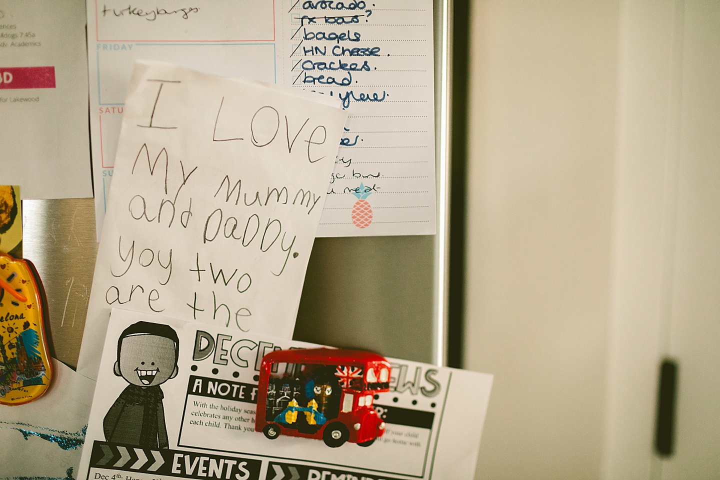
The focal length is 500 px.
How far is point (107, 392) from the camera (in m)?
0.274
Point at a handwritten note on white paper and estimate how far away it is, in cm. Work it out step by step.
Location: (212, 203)
Endpoints: (93, 376), (266, 86)
Span in the image = sqrt((266 - 93)^2 + (376 - 86)^2) = 338 px
Actual span: about 18.5 cm
Depth = focal length * actual span / span in the image = 500 * 18.5 / 338 = 27.4 cm
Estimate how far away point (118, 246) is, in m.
0.271
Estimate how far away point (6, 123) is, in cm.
27.1
